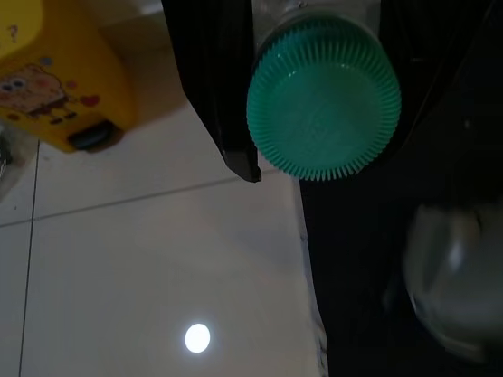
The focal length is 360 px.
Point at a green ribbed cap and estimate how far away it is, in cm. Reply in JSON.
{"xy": [325, 100], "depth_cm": 6.6}
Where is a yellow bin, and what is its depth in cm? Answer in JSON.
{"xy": [45, 73], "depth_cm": 48.0}
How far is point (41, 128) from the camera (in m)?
0.582
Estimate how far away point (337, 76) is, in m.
0.064
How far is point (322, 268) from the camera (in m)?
0.512
